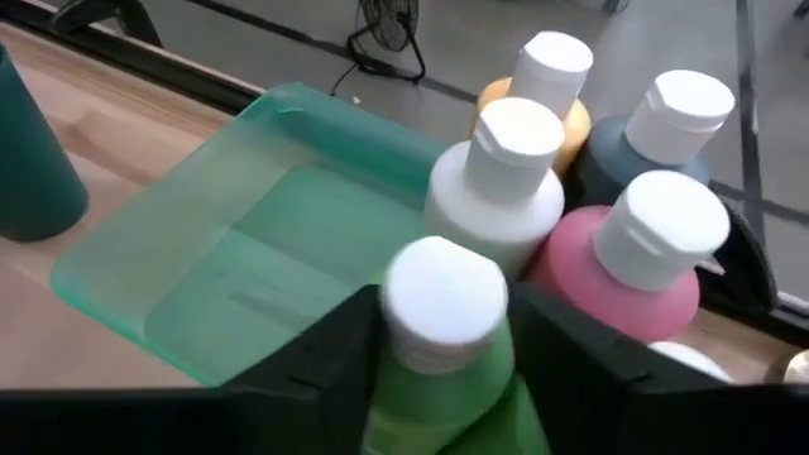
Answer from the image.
1. Suppose a gust pushed the dark green cup at column 43, row 191 rightward in the camera's view. Would that bring it nearer to the small blue bottle at column 652, row 140 side to side?
yes
2. If the small blue bottle at column 652, row 140 were pushed directly toward the centre of the photo, which way would it move in the image, right or left?
left
3. If the only one of the small blue bottle at column 652, row 140 and the dark green cup at column 43, row 191 left unmoved is the one nearest the lens, is the dark green cup at column 43, row 191 left unmoved?
no
4. Scanning the camera image from right to left, does the dark green cup at column 43, row 191 show up later than the gripper?
yes
